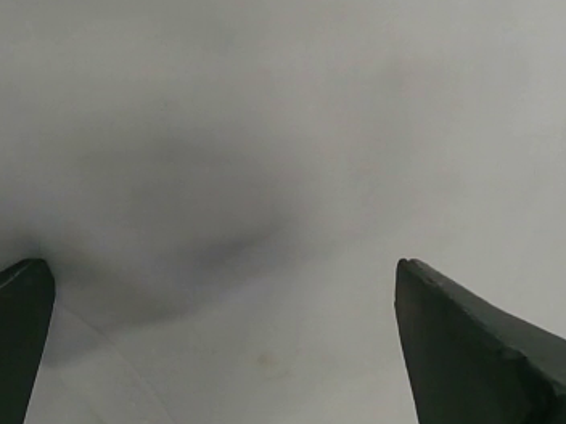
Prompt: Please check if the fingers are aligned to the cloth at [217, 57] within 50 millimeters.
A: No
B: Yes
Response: B

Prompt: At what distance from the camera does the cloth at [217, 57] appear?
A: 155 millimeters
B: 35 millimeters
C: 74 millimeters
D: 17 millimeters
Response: A

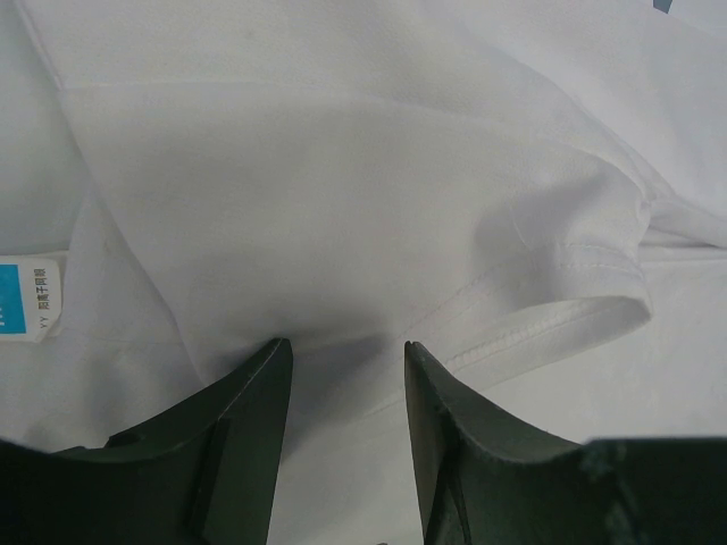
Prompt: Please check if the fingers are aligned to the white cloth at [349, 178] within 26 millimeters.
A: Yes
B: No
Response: B

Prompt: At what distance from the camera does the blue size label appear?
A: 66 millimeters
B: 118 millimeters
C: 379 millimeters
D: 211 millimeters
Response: B

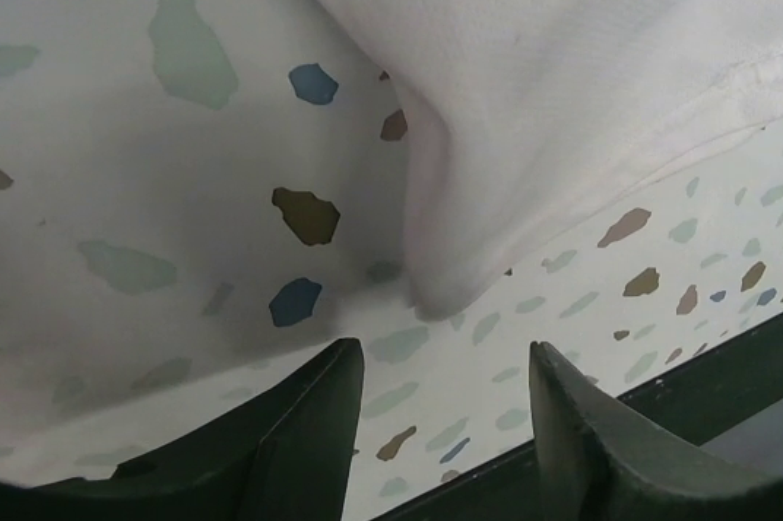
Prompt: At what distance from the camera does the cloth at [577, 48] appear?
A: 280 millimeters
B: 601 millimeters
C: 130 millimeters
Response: C

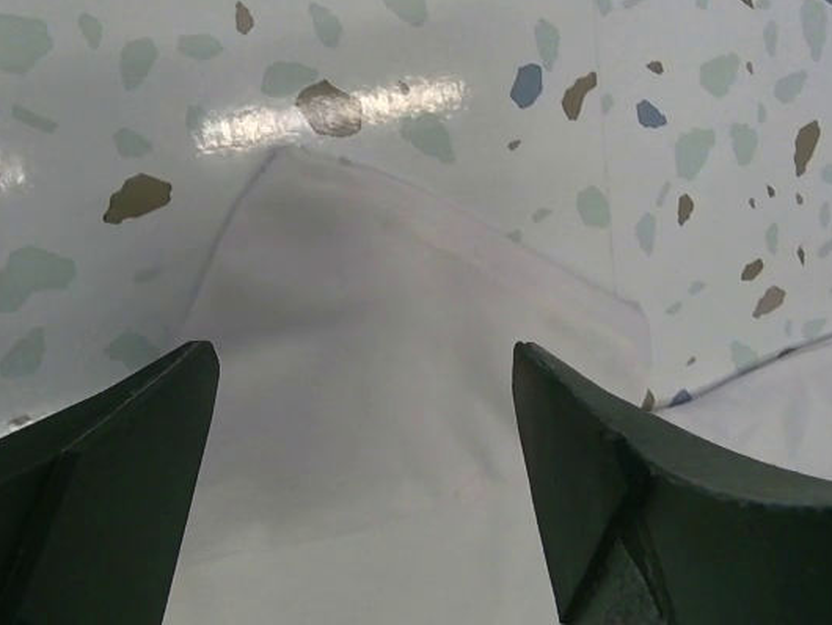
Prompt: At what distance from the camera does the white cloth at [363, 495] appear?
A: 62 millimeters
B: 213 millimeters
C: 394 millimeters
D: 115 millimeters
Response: B

